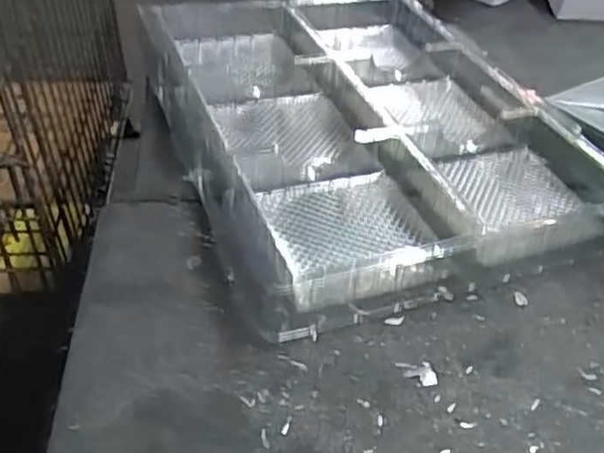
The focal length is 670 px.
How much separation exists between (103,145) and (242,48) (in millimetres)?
1026

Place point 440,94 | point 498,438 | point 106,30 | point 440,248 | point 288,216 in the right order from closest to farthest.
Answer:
1. point 498,438
2. point 440,248
3. point 288,216
4. point 440,94
5. point 106,30

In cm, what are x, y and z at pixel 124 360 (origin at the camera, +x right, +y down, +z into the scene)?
(-10.9, 8.4, 42.9)

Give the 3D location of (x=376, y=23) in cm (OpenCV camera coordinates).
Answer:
(9.6, -25.3, 83.5)

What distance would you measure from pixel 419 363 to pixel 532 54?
0.51 meters

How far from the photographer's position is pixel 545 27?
852 mm

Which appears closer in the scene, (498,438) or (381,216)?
(498,438)

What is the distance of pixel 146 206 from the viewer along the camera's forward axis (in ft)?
1.79

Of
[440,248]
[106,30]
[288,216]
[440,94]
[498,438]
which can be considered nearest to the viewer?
[498,438]

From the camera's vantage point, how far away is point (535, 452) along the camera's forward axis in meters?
0.38

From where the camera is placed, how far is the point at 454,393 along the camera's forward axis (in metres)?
0.41

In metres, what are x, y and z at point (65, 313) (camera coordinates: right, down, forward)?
(-0.425, 0.160, 1.269)

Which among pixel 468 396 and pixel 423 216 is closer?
pixel 468 396

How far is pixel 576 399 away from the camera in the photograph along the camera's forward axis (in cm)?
40.6

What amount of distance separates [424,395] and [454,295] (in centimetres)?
9.2

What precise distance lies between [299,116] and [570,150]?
25.9 centimetres

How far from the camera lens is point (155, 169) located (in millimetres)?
596

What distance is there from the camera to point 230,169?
51.9 centimetres

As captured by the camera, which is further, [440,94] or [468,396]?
[440,94]

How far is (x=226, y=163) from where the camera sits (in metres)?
0.53

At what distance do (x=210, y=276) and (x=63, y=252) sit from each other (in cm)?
86.3

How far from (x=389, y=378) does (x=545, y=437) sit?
101 mm

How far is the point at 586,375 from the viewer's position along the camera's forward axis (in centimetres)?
41.9
